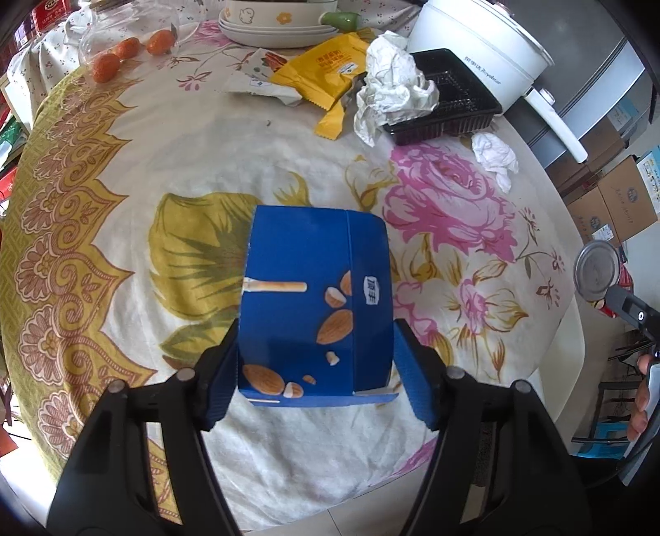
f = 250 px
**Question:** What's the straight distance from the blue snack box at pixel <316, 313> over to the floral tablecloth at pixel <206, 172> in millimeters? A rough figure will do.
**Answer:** Approximately 126 mm.

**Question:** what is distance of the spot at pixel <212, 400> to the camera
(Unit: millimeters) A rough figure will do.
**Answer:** Estimated at 68 mm.

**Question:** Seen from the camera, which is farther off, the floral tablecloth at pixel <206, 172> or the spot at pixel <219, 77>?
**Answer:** The more distant is the spot at pixel <219, 77>.

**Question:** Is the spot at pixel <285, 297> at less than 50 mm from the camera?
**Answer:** No.

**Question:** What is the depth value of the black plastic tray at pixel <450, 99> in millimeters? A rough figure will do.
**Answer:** About 194 mm.

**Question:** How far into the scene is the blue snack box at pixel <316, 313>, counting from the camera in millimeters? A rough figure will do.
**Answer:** It's about 103 mm away.

